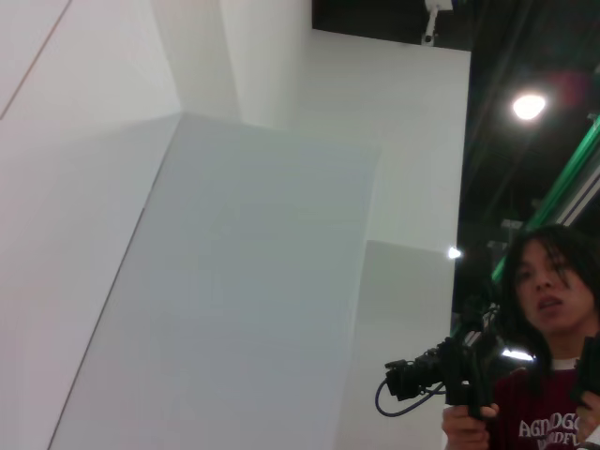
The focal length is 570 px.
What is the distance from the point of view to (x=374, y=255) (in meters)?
1.792

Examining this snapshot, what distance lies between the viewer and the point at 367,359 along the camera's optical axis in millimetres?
1616

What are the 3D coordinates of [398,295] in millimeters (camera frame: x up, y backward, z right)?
(-208, -1730, 318)

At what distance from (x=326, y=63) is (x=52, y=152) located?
1.669 m

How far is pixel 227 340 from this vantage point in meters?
0.812

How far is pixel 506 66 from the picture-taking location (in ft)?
9.848

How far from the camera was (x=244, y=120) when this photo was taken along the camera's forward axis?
4.768ft

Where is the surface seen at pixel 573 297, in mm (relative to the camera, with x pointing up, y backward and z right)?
(-128, -1048, 508)

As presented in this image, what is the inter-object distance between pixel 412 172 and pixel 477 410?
1203mm

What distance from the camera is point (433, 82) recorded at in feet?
7.145

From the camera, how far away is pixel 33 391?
2.228ft

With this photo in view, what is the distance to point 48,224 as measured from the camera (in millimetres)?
666

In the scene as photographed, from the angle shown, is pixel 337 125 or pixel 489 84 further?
pixel 489 84

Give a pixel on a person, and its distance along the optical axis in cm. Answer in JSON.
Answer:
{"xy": [547, 356], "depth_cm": 107.5}

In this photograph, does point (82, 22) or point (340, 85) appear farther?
point (340, 85)

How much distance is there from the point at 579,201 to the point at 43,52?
2759mm

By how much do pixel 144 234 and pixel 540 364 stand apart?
75.3cm

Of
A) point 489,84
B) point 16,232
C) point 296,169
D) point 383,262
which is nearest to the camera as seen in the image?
point 16,232
